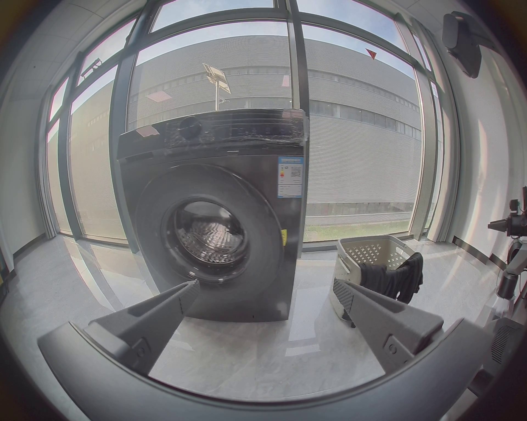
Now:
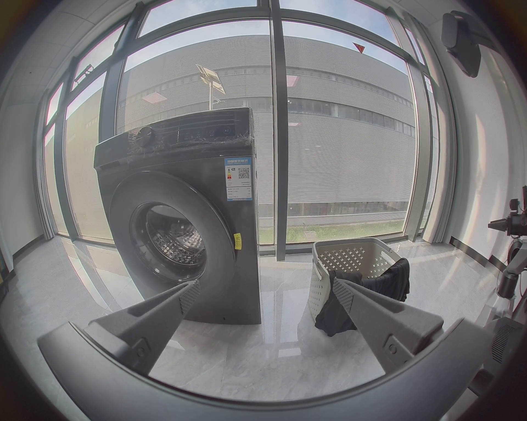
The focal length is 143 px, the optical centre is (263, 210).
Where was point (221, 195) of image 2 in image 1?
[272, 192]
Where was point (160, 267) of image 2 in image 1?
[190, 266]
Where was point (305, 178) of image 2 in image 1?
[322, 178]
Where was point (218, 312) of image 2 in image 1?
[248, 310]
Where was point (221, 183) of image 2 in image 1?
[273, 180]
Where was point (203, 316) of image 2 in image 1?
[231, 316]
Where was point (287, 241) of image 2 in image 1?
[303, 239]
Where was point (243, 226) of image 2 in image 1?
[288, 223]
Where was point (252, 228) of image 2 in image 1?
[298, 225]
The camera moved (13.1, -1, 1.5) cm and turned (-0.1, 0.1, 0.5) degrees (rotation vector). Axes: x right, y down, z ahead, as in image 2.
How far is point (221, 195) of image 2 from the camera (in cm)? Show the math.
Match in image 1: (272, 192)
Lens distortion: small
With the camera's turn undone = (272, 192) rotated by (0.1, -0.1, -0.5) degrees = (272, 192)
Shift in x = 272 − 221 = 51 px
Pixels from centre = 272 − 263 = 9 px
Depth = (focal length × move right − pixels from centre × move ahead) ÷ shift = (143 × 13.1 − 9 × 1.5) ÷ 51 = (1873.3 − 13.5) ÷ 51 = 1859.8 ÷ 51 = 36.5 cm
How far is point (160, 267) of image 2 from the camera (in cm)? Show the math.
Match in image 1: (190, 266)
Lens distortion: too large to triangulate
Estimated depth ≈ 45.4 cm
